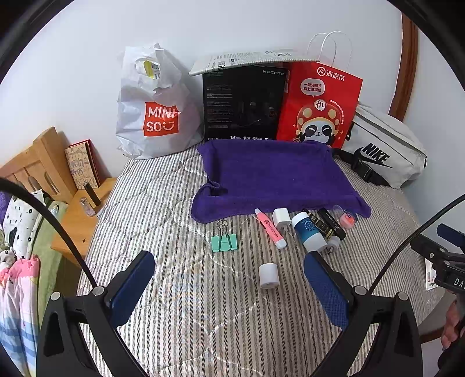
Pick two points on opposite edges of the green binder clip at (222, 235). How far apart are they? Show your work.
Physical size ≈ 3.9 cm
Edge pixels: (212, 236), (235, 234)
Size in pixels = sqrt((235 - 212)^2 + (236 - 234)^2) = 23 px
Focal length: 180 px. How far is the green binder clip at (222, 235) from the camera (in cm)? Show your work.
Distance from the camera = focal length * physical size / size in pixels = 180 * 3.9 / 23 = 30.5 cm
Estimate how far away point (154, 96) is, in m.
0.289
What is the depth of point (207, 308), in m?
0.219
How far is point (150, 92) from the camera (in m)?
0.277
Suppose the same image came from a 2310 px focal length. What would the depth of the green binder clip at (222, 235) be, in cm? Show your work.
Distance from the camera = focal length * physical size / size in pixels = 2310 * 3.9 / 23 = 391.7 cm
